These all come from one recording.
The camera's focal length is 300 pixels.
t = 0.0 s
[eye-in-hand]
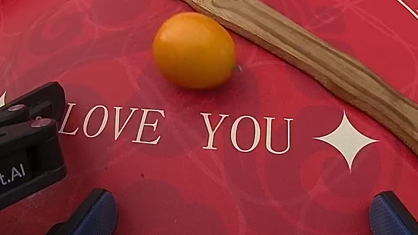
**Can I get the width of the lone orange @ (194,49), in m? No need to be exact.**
0.04

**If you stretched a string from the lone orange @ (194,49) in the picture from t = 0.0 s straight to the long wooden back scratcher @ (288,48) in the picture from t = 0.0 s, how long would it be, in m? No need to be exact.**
0.05

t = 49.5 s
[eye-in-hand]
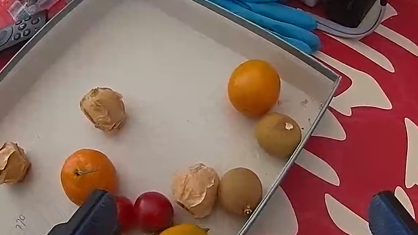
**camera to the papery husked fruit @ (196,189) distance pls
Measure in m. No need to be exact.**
0.16

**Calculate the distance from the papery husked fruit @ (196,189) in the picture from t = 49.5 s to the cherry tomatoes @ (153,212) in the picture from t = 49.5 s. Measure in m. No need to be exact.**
0.03

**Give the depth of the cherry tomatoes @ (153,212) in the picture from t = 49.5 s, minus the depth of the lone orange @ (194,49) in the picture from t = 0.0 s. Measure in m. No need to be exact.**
0.03

